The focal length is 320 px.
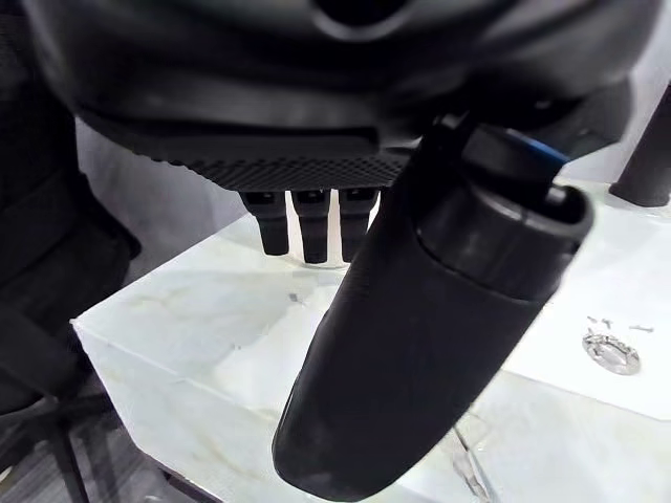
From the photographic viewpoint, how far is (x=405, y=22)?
0.128ft

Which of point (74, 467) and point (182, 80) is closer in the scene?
point (182, 80)

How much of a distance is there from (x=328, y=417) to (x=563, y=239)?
2.28 inches

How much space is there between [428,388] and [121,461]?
1.052m

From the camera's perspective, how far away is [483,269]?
0.157 feet

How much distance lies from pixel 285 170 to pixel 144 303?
21.0 centimetres

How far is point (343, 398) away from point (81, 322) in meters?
0.237

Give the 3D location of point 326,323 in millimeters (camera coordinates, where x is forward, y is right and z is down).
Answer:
(69, -5, 13)

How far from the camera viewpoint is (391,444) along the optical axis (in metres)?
0.073

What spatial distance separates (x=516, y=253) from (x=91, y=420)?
1.180 metres

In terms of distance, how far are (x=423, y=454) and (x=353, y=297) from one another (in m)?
0.048

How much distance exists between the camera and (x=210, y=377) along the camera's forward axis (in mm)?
182

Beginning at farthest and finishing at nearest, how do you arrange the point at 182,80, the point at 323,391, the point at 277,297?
1. the point at 277,297
2. the point at 323,391
3. the point at 182,80

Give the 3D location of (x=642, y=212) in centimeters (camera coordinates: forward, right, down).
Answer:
(39.4, 36.4, -6.7)

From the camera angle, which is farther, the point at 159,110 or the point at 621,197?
the point at 621,197

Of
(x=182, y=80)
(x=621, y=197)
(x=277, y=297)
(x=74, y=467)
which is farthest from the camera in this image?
(x=74, y=467)

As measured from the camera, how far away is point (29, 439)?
0.809 metres

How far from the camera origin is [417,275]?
0.052m

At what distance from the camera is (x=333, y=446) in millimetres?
75

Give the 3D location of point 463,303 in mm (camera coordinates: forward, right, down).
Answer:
(51, 18, 6)

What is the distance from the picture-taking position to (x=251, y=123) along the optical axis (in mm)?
54

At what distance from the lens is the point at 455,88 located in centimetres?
4.8

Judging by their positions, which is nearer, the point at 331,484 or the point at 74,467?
the point at 331,484
